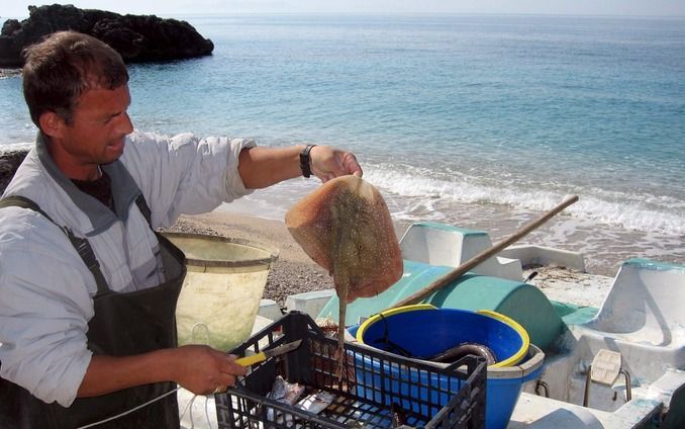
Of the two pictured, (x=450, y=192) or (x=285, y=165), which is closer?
(x=285, y=165)

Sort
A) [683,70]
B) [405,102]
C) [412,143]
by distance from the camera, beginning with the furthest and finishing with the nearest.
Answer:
[683,70] → [405,102] → [412,143]

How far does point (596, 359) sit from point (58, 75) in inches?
151

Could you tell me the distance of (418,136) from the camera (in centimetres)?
2159

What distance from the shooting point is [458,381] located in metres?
2.39

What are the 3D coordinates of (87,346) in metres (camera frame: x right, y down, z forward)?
(-0.87, 0.45, 2.22)

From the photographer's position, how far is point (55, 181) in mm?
2188

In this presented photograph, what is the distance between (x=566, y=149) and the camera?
19.6 meters

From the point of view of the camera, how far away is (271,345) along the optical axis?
2.63 meters

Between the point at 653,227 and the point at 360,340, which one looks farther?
the point at 653,227

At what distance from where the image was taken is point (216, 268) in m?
3.38

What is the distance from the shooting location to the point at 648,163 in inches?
710

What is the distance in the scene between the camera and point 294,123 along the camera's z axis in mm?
24562

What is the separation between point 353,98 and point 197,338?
1080 inches

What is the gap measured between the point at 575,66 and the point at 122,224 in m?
41.5

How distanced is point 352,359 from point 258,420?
598 mm

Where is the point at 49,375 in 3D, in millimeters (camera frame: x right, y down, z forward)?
(-866, 475, 1924)

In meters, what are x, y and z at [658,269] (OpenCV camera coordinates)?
(2.44, 0.42, 5.03)

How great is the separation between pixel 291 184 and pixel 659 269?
1061 cm

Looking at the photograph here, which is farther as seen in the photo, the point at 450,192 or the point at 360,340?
the point at 450,192

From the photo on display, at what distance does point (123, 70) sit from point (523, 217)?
39.1 feet

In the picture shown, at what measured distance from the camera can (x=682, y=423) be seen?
389cm

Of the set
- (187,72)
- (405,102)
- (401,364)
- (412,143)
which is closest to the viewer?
(401,364)
